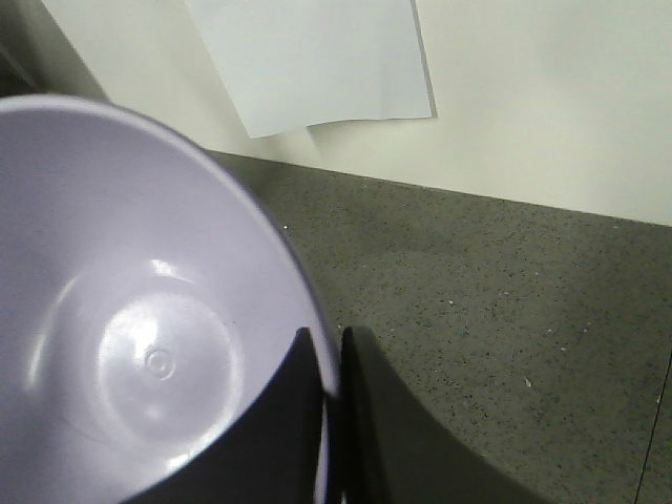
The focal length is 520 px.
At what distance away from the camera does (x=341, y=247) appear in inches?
23.73

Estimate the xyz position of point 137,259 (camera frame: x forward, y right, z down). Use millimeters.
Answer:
(159, -61, 9)

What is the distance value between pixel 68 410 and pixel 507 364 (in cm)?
37.4

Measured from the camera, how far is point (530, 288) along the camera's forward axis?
0.490m

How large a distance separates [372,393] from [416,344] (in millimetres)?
417

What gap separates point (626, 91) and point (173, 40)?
1.709ft

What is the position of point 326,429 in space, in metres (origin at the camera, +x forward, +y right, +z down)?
(0.097, -0.002, 0.037)

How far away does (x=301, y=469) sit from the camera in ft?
0.213

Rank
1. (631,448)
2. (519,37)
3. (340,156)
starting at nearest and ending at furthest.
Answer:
(631,448) < (519,37) < (340,156)

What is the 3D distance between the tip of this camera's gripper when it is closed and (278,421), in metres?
0.044

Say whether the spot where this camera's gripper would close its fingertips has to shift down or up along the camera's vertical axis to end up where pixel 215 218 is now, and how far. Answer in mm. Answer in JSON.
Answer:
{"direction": "up", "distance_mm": 33}

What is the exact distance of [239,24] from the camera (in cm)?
50.7

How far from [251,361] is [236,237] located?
3.8 cm

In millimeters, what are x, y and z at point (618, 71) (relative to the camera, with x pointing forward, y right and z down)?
(400, 213, -119)

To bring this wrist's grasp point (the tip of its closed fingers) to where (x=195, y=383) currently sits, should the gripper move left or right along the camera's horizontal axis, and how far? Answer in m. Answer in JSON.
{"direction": "left", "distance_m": 0.042}

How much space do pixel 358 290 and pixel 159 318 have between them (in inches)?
15.89

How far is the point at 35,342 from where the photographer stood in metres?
0.160

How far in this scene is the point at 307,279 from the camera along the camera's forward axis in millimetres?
114

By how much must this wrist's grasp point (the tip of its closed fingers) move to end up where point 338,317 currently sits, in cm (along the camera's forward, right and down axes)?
(42.0, 0.2, 6.1)

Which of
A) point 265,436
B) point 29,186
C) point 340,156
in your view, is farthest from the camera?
point 340,156

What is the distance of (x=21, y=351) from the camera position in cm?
15.8

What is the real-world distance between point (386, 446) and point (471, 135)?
48.9cm

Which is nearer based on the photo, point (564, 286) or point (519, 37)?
point (519, 37)

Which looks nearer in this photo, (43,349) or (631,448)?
(43,349)

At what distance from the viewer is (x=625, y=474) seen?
1.217ft

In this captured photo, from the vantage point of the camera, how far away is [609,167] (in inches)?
18.51

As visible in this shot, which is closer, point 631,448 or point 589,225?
point 631,448
